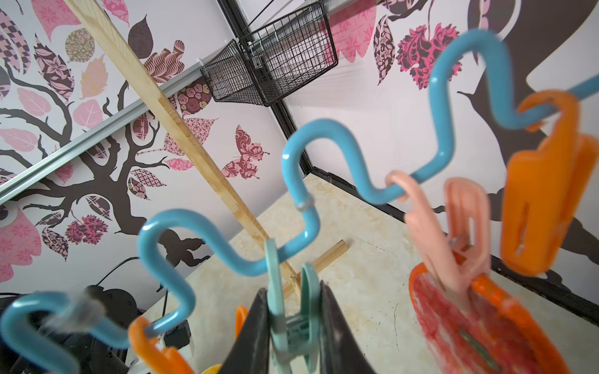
What is the depth value of the teal clothespin at <291, 323>? 87 mm
distance from camera to point <510, 48>? 217 mm
Looking at this photo, is point <222, 157> farther from the camera than point <173, 77>? yes
Camera distance of point <138, 140>? 570 mm
Between point <381, 323> and point <192, 88>, what's closest to the camera? point <381, 323>
How far into the scene is point <59, 155>, counting from the camera? 484 mm
Using depth, how far is the teal clothespin at <291, 323> from point <59, 155>? 677 mm
